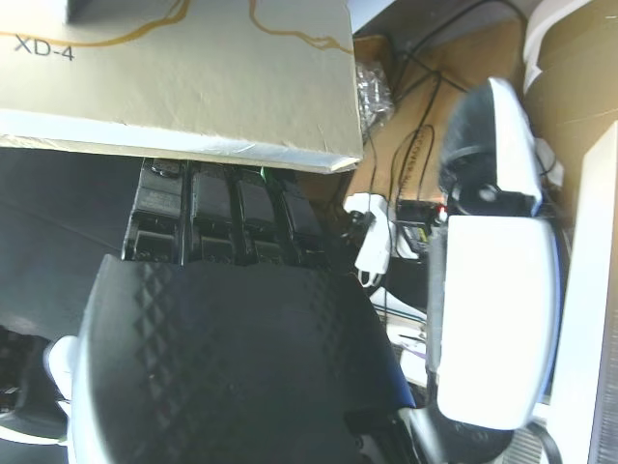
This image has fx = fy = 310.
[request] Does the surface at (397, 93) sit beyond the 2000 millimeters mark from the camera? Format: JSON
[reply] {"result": false}
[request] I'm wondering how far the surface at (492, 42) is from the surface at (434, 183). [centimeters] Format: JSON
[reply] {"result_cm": 32.8}
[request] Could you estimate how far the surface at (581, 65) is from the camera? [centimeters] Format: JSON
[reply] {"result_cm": 45.1}
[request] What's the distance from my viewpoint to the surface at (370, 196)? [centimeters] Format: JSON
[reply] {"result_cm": 64.2}
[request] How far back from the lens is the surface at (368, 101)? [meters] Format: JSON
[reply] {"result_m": 0.700}
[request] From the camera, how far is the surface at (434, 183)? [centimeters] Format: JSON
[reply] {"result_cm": 54.4}
